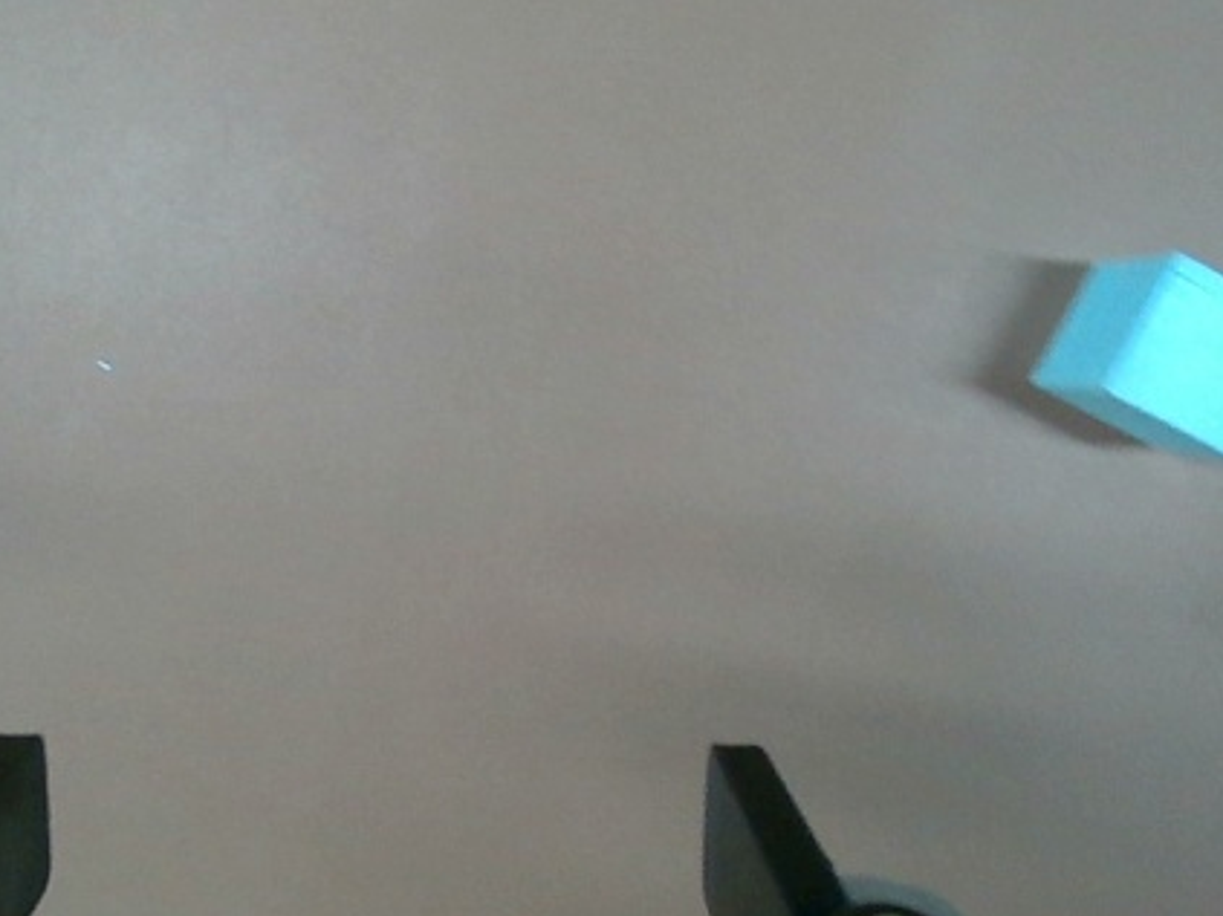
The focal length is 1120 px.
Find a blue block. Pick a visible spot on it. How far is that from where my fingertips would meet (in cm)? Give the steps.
Where the fingertips would meet: at (378, 800), depth ≈ 16.4 cm
Blue block: at (1169, 351), depth ≈ 41.9 cm
Forward = object depth - fingertip depth = 41.9 - 16.4 = 25.5 cm
Right of the fingertips ≈ 28.2 cm
Down from the fingertips ≈ -7.2 cm
Distance = √(forward² + right² + down²) = √(25.5² + 28.2² + (-7.2)²) = 38.7 cm
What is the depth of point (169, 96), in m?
0.49
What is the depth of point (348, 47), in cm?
49.1
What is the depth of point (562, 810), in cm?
49.4
